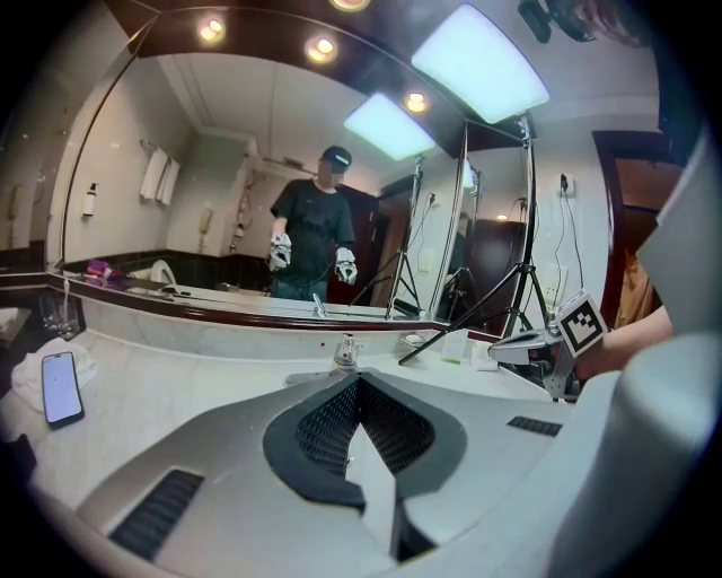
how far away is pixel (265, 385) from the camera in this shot 32.5cm
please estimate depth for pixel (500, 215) 73.3cm
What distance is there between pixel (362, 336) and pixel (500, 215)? 97.7cm
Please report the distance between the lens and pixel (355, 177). 180.8cm
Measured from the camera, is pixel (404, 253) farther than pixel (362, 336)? yes
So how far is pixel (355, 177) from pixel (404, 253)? 148.1cm
